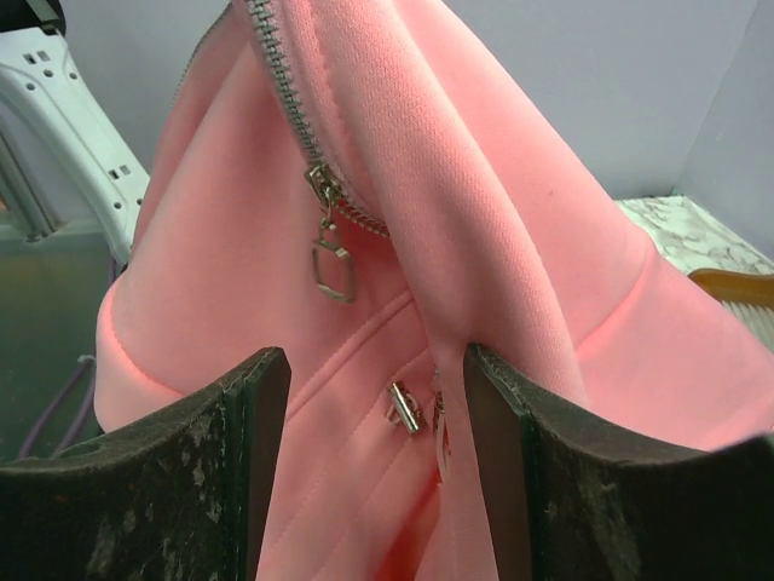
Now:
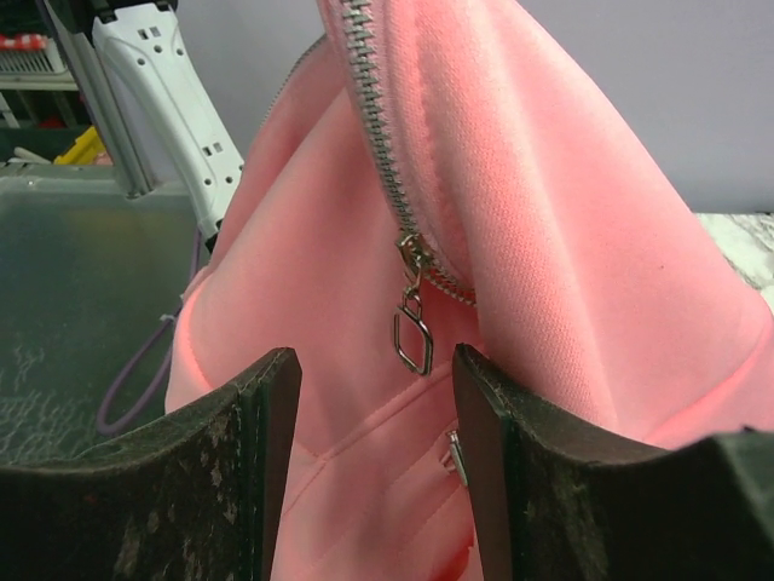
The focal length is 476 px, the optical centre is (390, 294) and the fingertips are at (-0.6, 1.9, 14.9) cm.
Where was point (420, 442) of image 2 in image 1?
[364, 399]
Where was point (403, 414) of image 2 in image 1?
[345, 371]
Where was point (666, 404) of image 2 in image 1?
[579, 327]
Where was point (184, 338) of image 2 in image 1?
[107, 328]
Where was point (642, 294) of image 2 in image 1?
[537, 219]
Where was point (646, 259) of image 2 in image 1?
[536, 186]
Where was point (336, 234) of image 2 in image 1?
[253, 189]
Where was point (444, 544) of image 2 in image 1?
[402, 498]
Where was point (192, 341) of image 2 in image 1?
[117, 330]
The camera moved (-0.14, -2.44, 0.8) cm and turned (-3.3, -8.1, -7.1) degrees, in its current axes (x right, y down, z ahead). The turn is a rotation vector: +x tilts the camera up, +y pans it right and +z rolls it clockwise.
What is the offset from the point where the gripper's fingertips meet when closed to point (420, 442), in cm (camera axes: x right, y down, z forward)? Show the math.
Match in image 1: (364, 399)
Lens distortion: small
Corrected for the turn = (364, 399) rotated by (3.3, 8.1, 7.1) degrees = (420, 371)
Parallax in y = 371 - 442 = -71 px
Pixels from centre = 371 - 294 = 77 px
Depth = (focal length * move down - pixels from centre * move ahead) / parallax = (476 * (-2.44) - 77 * 0.8) / (-71) = (-1161.44 - 61.6) / (-71) = -1223.04 / (-71) = 17.2 cm
Right of the camera = (x - centre x) * depth / focal length = (420 - 390) * 17.2 / 476 = 1.1 cm
Down from the camera = (y - centre y) * depth / focal length = (442 - 294) * 17.2 / 476 = 5.3 cm
From the fingertips = (right, down, depth) - fingertips = (1.1, 5.3, 17.2) - (-0.6, 1.9, 14.9) = (1.7, 3.4, 2.3) cm
Between the fingers? no
